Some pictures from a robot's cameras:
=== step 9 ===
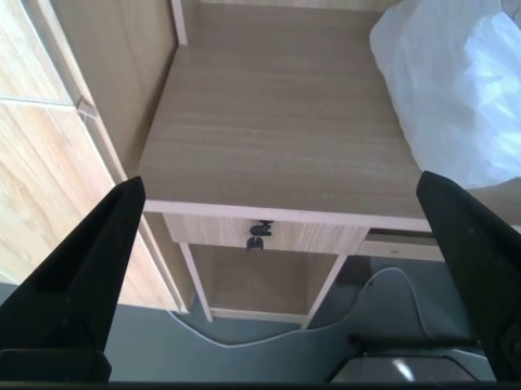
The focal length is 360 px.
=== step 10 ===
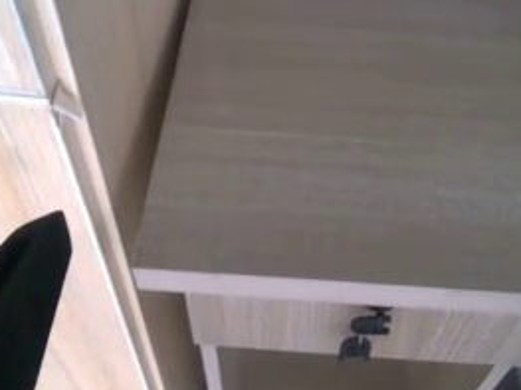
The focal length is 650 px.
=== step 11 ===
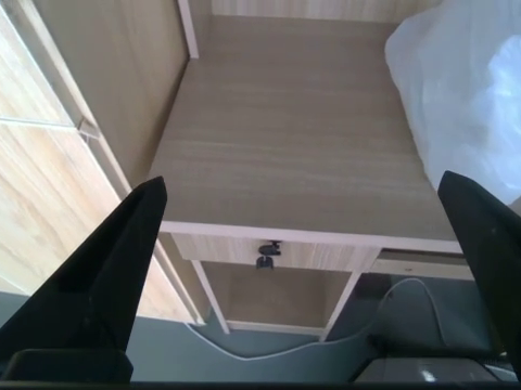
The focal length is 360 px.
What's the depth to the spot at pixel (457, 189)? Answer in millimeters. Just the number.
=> 119
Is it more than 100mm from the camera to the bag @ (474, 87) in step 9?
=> Yes
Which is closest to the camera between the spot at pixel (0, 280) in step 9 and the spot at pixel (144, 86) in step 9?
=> spot at pixel (144, 86) in step 9
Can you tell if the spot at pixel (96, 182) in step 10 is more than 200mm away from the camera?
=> Yes
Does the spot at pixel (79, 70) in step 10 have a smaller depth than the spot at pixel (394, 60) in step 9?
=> Yes
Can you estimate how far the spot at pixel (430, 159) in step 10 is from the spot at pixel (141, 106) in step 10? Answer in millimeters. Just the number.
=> 234
